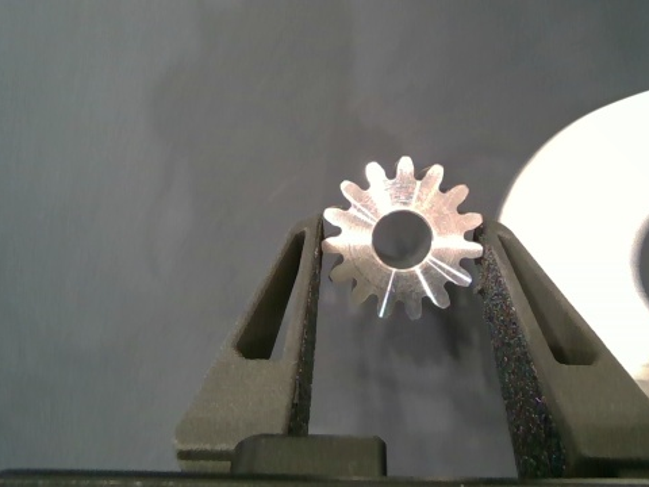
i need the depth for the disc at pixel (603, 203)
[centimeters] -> approximately 16.4 centimeters
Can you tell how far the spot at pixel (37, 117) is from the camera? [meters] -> approximately 0.196 meters
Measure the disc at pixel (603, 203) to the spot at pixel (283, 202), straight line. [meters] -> approximately 0.129 meters
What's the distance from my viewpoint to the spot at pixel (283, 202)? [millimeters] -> approximately 186 millimeters
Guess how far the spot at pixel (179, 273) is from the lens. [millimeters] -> approximately 191 millimeters
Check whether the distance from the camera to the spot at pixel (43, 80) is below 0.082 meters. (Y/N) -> N
